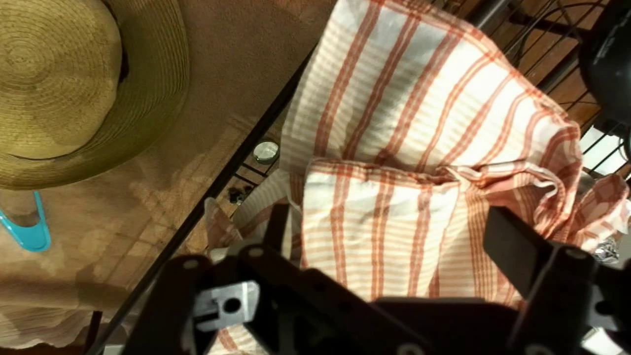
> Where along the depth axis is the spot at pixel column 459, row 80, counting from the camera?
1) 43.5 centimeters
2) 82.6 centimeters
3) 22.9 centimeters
3
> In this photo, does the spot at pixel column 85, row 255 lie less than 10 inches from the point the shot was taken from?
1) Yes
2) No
2
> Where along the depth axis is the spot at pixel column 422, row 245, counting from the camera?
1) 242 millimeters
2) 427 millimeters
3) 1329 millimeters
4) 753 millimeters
1
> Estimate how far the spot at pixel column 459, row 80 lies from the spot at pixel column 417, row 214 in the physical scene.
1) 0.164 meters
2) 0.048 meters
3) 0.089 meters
3
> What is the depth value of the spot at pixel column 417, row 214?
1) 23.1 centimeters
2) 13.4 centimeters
1
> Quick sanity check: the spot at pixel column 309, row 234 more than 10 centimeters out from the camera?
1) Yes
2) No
1
